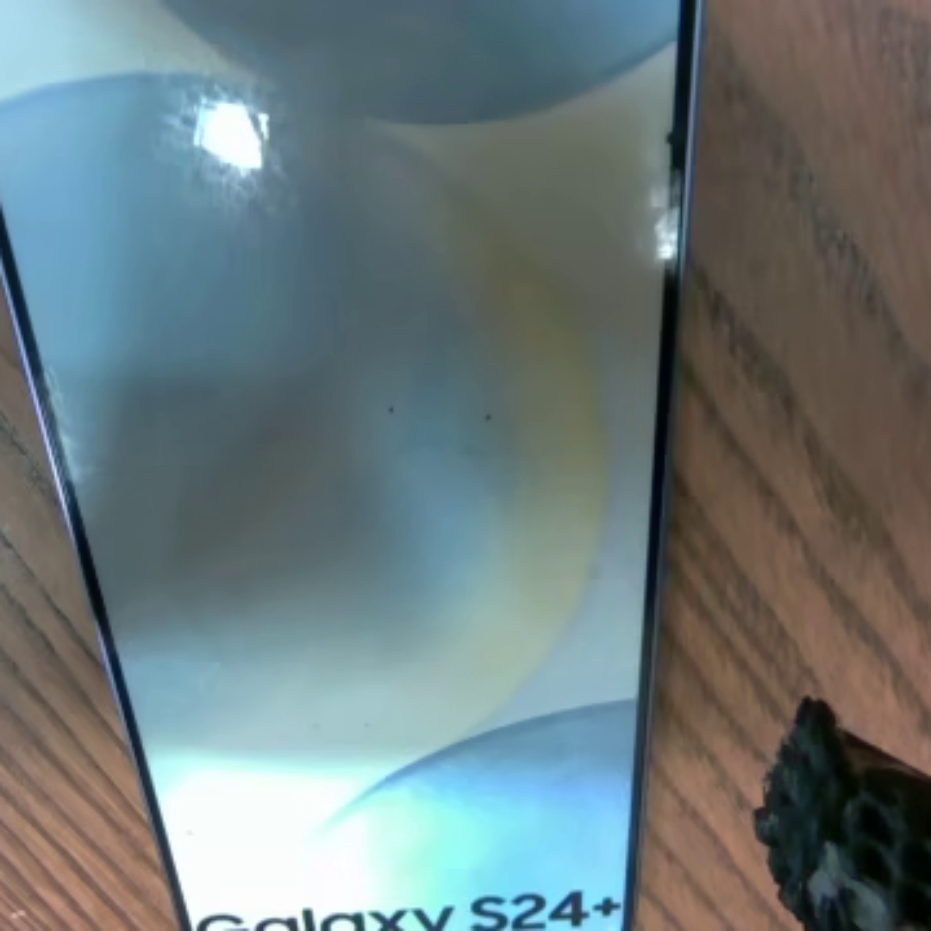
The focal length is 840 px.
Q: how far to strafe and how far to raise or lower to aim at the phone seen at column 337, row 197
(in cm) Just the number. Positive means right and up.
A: -0.5, +5.8
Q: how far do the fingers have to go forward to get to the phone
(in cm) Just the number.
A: 2.5
